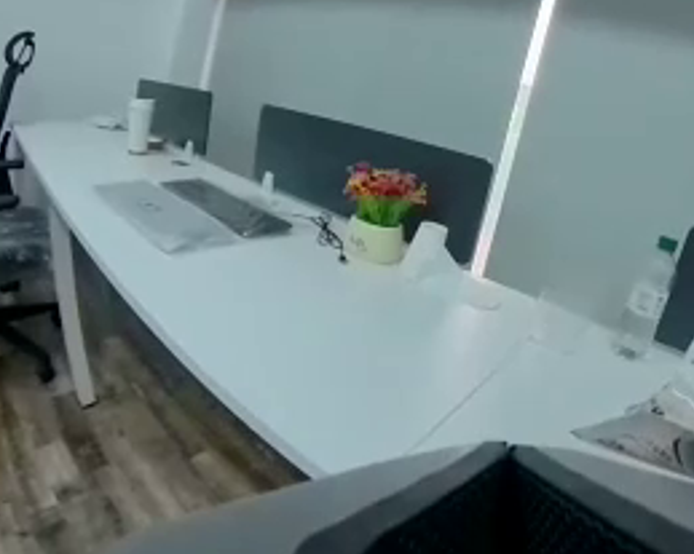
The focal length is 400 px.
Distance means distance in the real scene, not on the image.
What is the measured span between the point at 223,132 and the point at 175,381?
1.170m

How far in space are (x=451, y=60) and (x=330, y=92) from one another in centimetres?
52.3

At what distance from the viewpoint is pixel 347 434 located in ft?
1.271

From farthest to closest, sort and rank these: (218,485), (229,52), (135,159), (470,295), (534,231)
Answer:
1. (229,52)
2. (135,159)
3. (218,485)
4. (534,231)
5. (470,295)

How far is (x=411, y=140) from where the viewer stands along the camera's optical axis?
2.868ft

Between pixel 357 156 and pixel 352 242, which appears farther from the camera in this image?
pixel 357 156

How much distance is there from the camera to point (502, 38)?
976 millimetres

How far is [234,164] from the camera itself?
1990mm

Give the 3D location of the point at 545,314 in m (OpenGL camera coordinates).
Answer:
(0.302, -0.063, -0.578)

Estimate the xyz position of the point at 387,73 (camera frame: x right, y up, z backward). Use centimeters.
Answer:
(10.1, 67.6, -127.9)

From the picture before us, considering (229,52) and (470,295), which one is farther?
(229,52)

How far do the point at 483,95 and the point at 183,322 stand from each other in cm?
96.1

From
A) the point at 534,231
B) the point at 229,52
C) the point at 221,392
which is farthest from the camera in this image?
the point at 229,52

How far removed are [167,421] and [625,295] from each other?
4.784 feet

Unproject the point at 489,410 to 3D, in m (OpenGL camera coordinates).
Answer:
(0.152, -0.156, -0.432)

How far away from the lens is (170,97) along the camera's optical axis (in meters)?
1.639

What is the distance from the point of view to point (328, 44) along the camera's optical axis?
1.457m

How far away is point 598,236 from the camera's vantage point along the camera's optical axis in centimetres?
87.9

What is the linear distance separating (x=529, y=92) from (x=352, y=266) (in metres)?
0.682

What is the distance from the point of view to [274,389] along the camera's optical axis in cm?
44.3

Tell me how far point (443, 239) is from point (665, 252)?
0.419 meters

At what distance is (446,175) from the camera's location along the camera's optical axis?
82.8cm

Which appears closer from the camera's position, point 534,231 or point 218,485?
point 534,231
